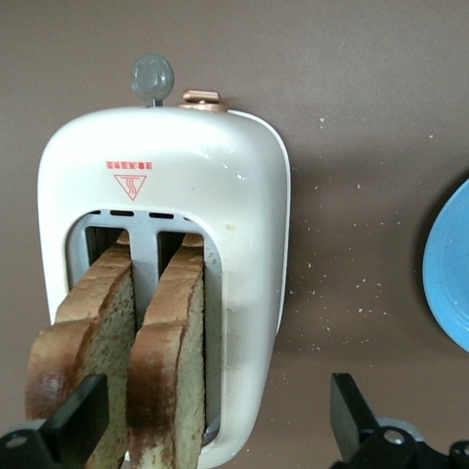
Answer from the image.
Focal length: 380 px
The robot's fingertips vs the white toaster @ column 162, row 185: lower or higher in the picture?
Lower.
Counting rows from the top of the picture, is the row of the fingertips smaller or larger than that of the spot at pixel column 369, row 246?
Larger.
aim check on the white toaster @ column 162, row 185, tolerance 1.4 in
nope
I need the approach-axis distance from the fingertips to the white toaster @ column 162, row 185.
Approximately 2.9 cm.
